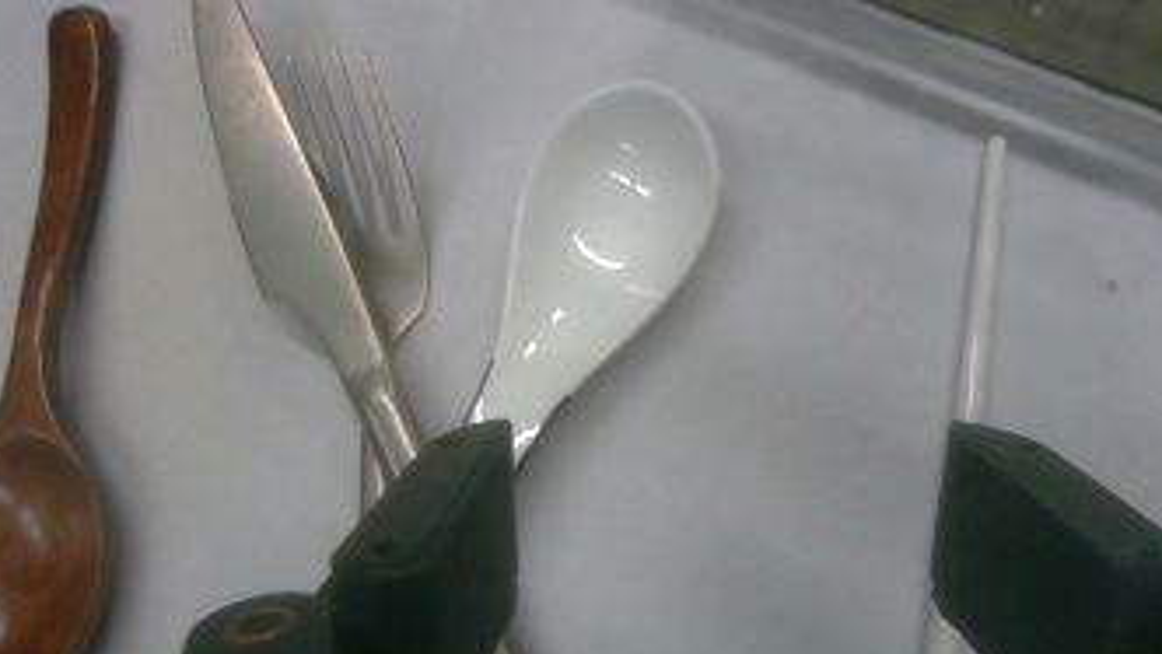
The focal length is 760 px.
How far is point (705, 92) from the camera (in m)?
0.18
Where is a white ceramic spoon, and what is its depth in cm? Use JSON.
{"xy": [617, 201], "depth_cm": 16.4}
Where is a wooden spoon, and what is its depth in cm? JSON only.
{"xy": [12, 592], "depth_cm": 15.5}
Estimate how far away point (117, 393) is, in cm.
18.1
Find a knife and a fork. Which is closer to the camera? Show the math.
Knife: at (285, 218), depth ≈ 17.0 cm
Fork: at (351, 141), depth ≈ 19.0 cm
Compare the depths: 17.0 < 19.0
Closer: knife
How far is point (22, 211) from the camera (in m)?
0.20
